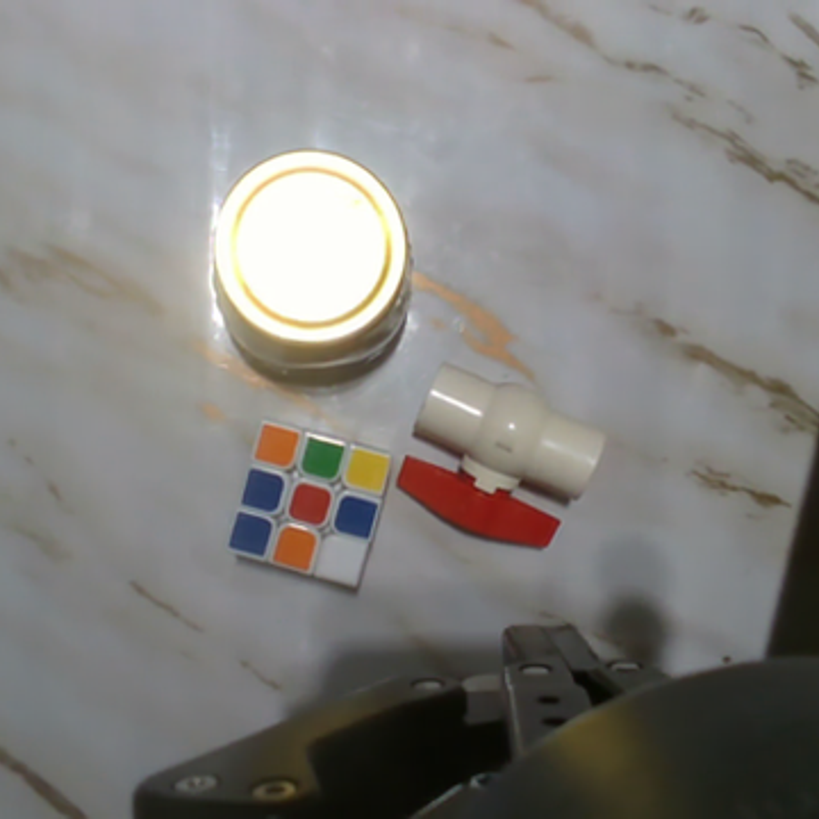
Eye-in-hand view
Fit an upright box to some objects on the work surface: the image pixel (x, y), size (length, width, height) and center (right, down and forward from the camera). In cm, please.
- jar with gold lid: [312, 251], [7.6, 6.9, 9.1], [-3.8, -5.4, 41.4] cm
- white pvc ball valve: [506, 435], [7.4, 4.3, 3.6], [4.0, 1.2, 44.6] cm

